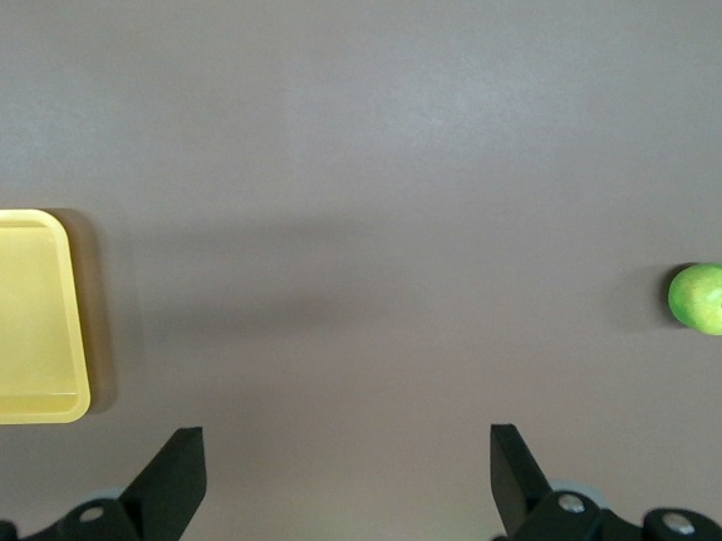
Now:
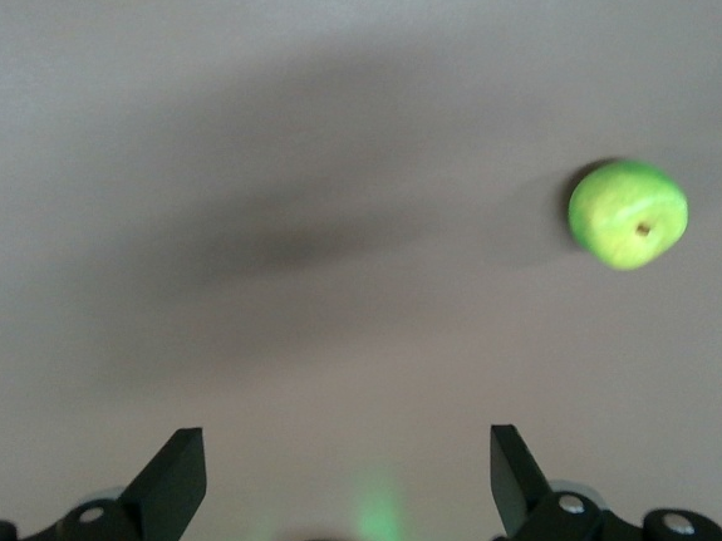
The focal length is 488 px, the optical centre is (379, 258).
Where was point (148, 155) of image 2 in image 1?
[399, 198]
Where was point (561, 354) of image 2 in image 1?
[644, 409]
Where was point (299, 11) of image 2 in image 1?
[525, 132]
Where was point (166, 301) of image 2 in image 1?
[366, 306]
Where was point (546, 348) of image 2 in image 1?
[633, 401]
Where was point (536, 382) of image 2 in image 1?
[621, 431]
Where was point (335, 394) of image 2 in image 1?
[465, 412]
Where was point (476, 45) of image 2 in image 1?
[626, 173]
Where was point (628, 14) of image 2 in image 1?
[719, 173]
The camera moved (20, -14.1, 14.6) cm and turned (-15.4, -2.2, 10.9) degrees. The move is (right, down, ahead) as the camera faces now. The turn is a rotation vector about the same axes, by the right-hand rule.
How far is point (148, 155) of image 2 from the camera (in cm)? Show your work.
In image 1: (399, 198)
Lens distortion: small
Without the rotation = (399, 198) rotated by (15.4, 2.2, -10.9) degrees = (394, 52)
Disparity in x = 394 - 148 = 246 px
Pixels from centre = 394 - 379 = 15 px
Depth = (focal length × move right - pixels from centre × move ahead) / disparity = (488 × 20 - 15 × 14.6) / 246 = (9760 - 219) / 246 = 9541 / 246 = 38.8 cm
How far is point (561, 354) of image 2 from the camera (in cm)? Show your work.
In image 1: (644, 409)
Lens distortion: small
Without the rotation = (644, 409) rotated by (15.4, 2.2, -10.9) degrees = (671, 223)
Disparity in y = 223 - 354 = -131 px
Pixels from centre = 223 - 258 = -35 px
Depth = (focal length × move down - pixels from centre × move ahead) / disparity = (488 × (-14.1) - (-35) × 14.6) / (-131) = (-6880.8 - (-511)) / (-131) = -6369.8 / (-131) = 48.6 cm
